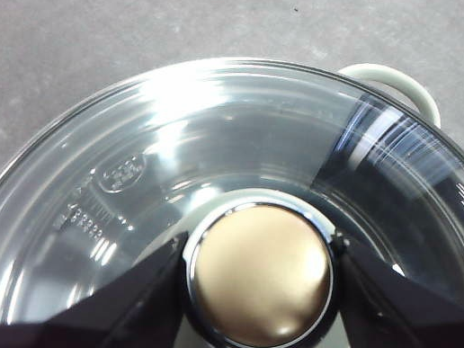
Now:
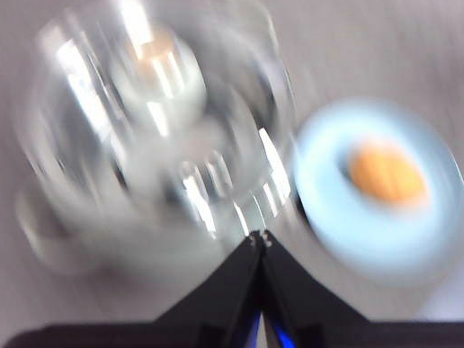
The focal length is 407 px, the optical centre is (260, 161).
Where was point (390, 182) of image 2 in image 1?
out of view
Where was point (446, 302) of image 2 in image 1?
out of view
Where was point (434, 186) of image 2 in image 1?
out of view
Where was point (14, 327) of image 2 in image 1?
out of view
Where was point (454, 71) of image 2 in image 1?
out of view
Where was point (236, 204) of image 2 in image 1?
out of view
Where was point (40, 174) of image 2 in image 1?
out of view
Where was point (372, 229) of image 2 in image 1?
out of view
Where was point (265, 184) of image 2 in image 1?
out of view
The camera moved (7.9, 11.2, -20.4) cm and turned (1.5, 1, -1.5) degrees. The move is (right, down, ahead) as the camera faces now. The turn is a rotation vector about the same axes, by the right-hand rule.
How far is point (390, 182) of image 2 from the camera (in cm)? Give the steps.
In image 1: out of view, so can't triangulate
Estimated depth ≈ 48.9 cm
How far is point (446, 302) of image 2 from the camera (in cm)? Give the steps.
In image 1: out of view, so can't triangulate
Estimated depth ≈ 44.2 cm
